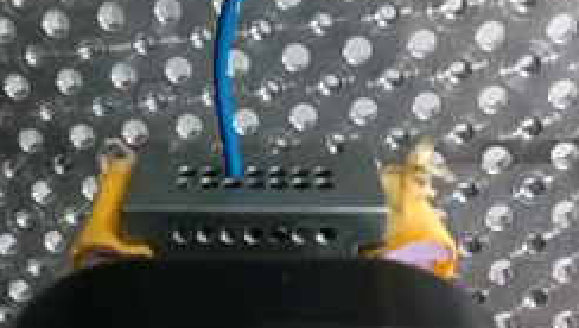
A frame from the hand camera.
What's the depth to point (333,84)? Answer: approx. 23.3cm
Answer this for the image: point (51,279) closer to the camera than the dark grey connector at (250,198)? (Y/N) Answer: N
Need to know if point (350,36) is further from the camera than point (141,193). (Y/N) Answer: Y
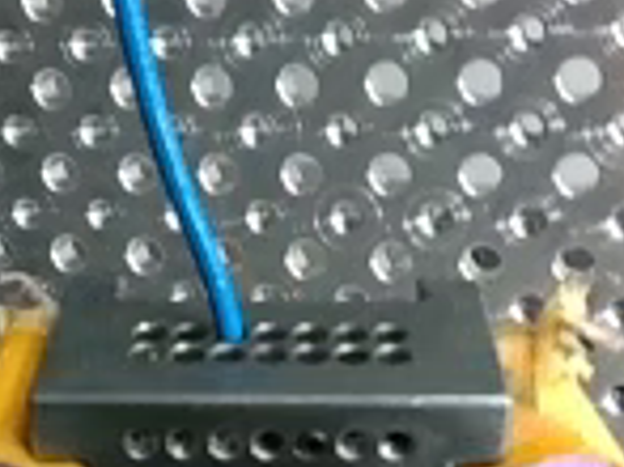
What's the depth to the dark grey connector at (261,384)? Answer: approx. 11.3cm
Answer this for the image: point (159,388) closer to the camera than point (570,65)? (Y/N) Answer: Y
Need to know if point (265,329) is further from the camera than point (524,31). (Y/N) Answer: N
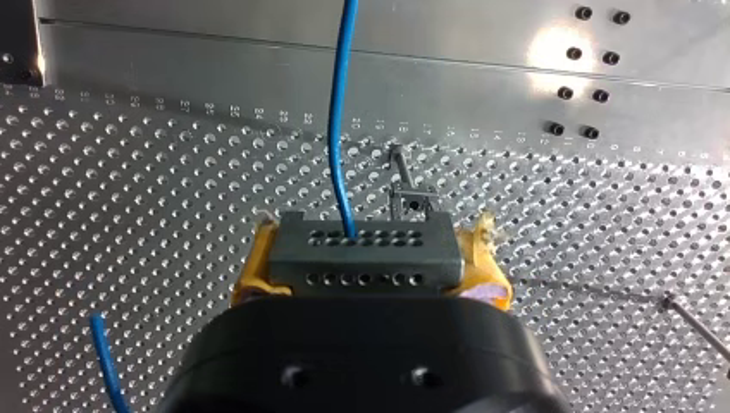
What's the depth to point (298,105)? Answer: approx. 42.4cm
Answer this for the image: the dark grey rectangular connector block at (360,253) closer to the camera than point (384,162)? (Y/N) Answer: Y
